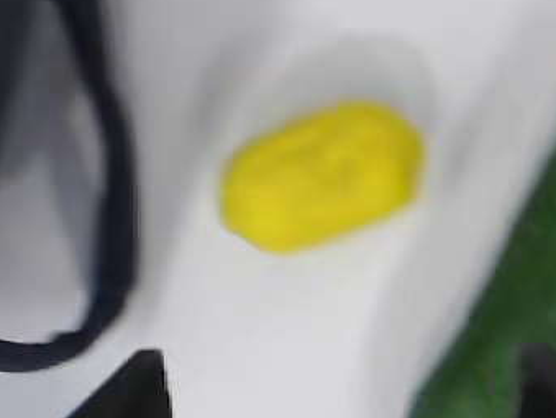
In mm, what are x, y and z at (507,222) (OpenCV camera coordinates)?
(80, 4, 274)

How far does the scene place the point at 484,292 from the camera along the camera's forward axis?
10.30 inches

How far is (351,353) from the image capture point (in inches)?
11.68

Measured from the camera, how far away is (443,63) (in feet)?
0.936

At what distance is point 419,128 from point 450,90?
17mm

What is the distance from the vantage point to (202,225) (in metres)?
0.325

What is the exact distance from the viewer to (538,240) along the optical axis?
9.61 inches

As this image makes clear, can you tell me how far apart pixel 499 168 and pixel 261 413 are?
13.0 centimetres

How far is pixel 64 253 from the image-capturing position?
347mm

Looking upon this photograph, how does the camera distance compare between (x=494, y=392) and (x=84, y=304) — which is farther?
(x=84, y=304)

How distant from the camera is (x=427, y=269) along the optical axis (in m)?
0.286

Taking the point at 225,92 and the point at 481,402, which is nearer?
the point at 481,402

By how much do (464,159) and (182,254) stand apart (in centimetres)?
12.0

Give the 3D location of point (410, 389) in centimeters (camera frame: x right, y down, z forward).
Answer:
(4.8, 6.5, 28.7)

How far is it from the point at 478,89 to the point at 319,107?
6.0 cm

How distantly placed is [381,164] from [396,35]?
60 millimetres

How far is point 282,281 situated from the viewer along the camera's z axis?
1.015 ft

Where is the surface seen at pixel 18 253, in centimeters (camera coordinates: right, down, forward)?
(-11.1, 1.9, 35.7)

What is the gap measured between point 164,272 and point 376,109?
0.116m

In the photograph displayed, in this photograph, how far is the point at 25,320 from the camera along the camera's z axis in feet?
1.166

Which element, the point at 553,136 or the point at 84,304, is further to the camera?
the point at 84,304
